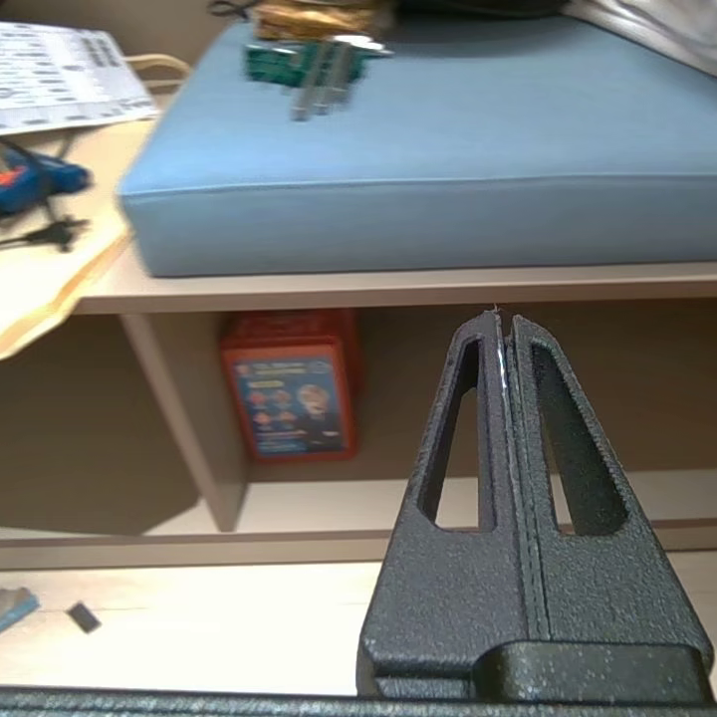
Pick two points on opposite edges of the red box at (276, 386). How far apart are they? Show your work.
Actual size ≈ 14.1 cm
Edge pixels: (229, 388), (349, 384)
Size in the image = √((349 − 229)² + (388 − 384)²) = 120 px
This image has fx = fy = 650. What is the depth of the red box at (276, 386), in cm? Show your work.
Depth = focal length × actual size ÷ size in the image = 650 × 14.1 ÷ 120 = 76.4 cm
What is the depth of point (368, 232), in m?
0.527
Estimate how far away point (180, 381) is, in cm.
62.3
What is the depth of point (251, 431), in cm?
80.7
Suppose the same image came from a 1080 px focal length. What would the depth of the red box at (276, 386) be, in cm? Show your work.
Depth = focal length × actual size ÷ size in the image = 1080 × 14.1 ÷ 120 = 126.9 cm
